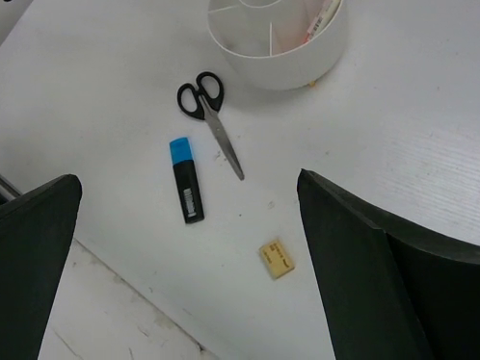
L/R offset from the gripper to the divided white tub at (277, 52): right: 3.4 inches
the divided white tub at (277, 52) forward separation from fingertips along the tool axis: 9.3 inches
